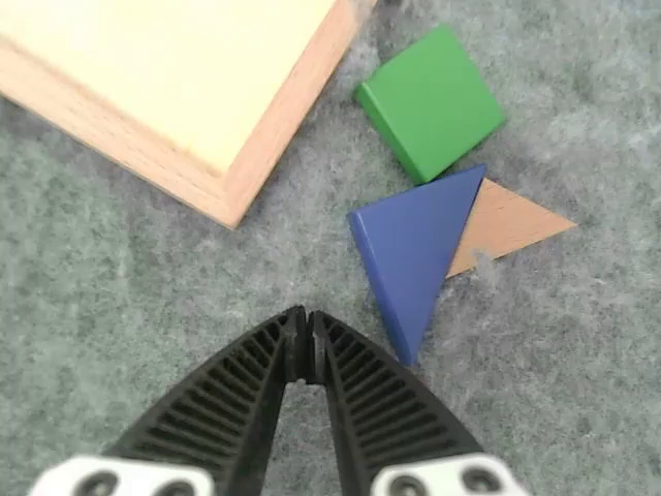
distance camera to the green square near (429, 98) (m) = 0.143
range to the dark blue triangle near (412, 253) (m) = 0.139
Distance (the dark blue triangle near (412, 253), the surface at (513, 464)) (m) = 0.081
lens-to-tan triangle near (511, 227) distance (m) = 0.147
